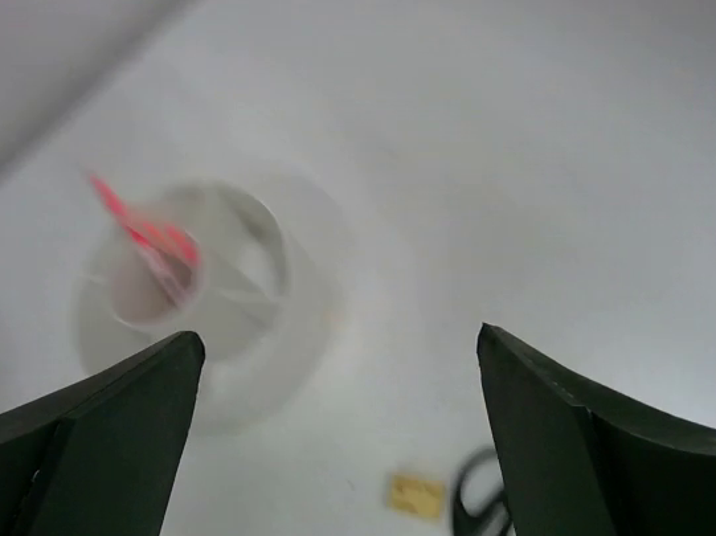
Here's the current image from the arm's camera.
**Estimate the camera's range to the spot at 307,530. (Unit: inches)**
13.1in, roughly.

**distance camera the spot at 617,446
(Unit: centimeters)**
That's 7.0cm.

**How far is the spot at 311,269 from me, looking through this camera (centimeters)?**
39.5cm, roughly.

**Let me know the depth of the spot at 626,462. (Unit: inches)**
Around 2.7in.

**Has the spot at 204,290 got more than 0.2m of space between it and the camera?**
Yes

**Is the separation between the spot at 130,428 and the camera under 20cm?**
Yes

